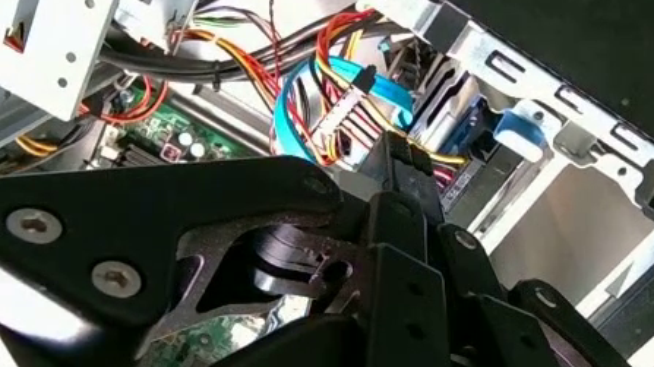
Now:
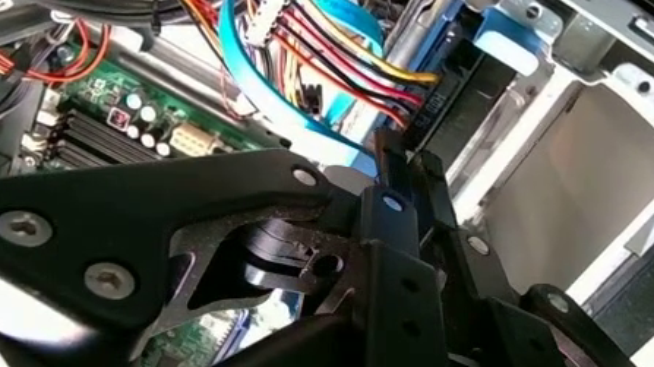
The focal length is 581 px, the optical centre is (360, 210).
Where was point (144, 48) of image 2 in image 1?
[195, 92]
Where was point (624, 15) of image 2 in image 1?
[606, 125]
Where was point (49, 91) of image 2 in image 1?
[109, 127]
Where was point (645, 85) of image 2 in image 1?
[623, 170]
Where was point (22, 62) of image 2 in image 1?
[97, 108]
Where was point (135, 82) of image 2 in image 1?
[186, 122]
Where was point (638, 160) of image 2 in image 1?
[618, 223]
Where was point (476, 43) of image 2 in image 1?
[495, 136]
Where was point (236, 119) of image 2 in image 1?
[273, 155]
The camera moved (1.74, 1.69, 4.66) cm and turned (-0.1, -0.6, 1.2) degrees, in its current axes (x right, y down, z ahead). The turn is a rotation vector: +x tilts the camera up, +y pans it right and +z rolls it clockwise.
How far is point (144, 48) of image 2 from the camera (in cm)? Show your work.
Match in image 1: (195, 92)
Lens distortion: small
Corrected for the turn = (195, 92) rotated by (0.1, 0.6, -1.2) degrees = (199, 95)
Shift in x = 199 − 144 = 55 px
Pixels from centre = 199 − 360 = -161 px
Depth = (focal length × move right − pixels from centre × move ahead) / shift = (581 × 1.74 − (-161) × 4.66) / 55 = (1010.94 − (-750.26)) / 55 = 1761.2 / 55 = 32.0 cm
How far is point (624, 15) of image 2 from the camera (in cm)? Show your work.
Match in image 1: (606, 125)
Lens distortion: small
Corrected for the turn = (606, 125) rotated by (0.1, 0.6, -1.2) degrees = (611, 118)
Shift in y = 118 − 15 = 103 px
Pixels from centre = 118 − 210 = -92 px
Depth = (focal length × move down − pixels from centre × move ahead) / shift = (581 × 1.69 − (-92) × 4.66) / 103 = (981.89 − (-428.72)) / 103 = 1410.61 / 103 = 13.7 cm
